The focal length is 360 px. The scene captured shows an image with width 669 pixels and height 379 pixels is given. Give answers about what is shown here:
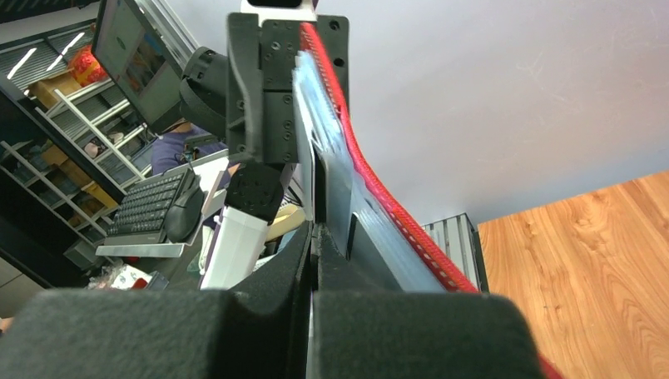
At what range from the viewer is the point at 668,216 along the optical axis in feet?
1.715

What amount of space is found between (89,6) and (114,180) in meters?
2.074

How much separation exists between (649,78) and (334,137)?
648 millimetres

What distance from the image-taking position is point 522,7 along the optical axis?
524mm

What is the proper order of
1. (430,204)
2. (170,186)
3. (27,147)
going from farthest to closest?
1. (27,147)
2. (430,204)
3. (170,186)

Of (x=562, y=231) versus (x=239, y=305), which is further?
(x=562, y=231)

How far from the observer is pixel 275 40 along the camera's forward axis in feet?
0.778

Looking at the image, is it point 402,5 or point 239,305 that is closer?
point 239,305

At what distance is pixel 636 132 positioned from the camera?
589mm

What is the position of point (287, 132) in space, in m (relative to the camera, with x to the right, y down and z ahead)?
(-0.033, -0.040, 0.247)

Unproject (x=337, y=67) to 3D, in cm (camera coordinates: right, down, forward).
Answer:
(0.2, -7.8, 22.6)

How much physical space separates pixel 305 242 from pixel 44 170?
4595 millimetres

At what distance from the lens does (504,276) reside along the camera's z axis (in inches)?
23.37

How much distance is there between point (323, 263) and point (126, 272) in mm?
3827

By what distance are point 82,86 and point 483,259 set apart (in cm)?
425.3

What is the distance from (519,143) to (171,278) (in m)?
3.252

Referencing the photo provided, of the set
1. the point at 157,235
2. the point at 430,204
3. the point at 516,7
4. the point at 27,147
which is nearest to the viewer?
the point at 516,7

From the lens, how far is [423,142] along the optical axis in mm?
680

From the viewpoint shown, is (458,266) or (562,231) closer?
(562,231)

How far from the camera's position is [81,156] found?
3631mm

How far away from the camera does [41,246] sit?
11.148ft

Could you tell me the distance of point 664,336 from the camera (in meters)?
0.422

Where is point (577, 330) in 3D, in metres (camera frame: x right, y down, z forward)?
(0.321, 0.186, 0.475)
